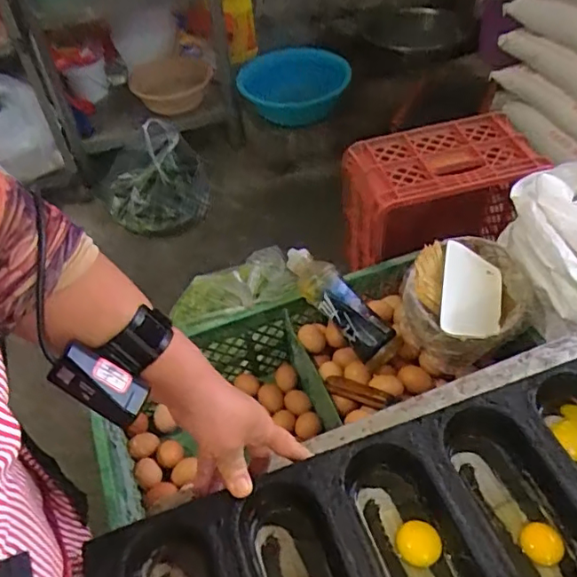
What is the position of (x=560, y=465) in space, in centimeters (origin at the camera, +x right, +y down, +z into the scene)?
(23.2, 15.1, 48.8)

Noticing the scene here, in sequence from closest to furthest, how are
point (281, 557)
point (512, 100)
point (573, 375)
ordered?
point (281, 557) → point (573, 375) → point (512, 100)

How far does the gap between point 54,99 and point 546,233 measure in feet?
4.92

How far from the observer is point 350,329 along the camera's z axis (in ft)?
2.83

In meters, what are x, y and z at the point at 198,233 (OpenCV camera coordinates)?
(-0.299, -0.184, 1.896)

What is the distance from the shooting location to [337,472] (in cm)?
49.0

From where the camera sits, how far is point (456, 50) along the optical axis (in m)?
2.08

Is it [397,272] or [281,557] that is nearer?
[281,557]

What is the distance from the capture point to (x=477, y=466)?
0.53m

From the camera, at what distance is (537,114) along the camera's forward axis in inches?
68.95

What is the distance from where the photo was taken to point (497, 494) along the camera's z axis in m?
0.51

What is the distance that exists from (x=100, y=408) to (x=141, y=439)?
0.54 m

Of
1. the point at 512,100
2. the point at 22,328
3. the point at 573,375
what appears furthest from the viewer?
the point at 512,100

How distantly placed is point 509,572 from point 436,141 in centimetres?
76.3

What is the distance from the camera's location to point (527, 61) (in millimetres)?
1658

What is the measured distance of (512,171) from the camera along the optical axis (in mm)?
978

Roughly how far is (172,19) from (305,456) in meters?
1.73

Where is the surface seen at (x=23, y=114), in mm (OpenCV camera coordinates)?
(-781, -514, 1686)

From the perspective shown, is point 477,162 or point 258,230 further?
point 258,230

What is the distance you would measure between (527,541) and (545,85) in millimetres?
1508

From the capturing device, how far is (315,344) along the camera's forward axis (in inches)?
37.96

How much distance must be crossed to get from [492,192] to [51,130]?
4.455ft

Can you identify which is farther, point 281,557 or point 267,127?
point 267,127
